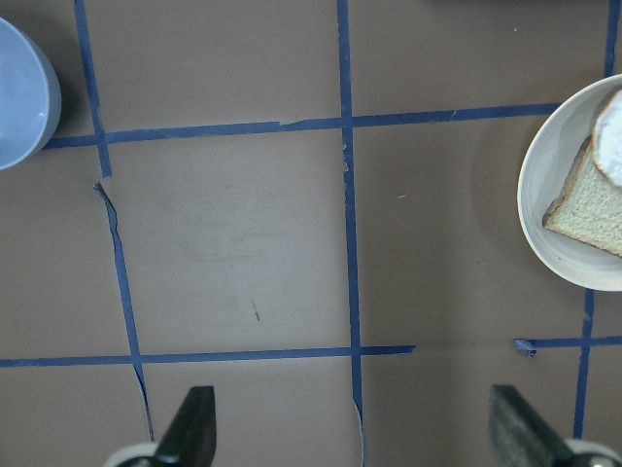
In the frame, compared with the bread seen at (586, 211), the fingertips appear lower.
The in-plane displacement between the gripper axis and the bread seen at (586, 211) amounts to 240 mm right and 50 mm up.
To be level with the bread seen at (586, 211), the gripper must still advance 269 mm.
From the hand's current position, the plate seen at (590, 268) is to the right.
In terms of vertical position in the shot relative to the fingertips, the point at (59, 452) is further down.
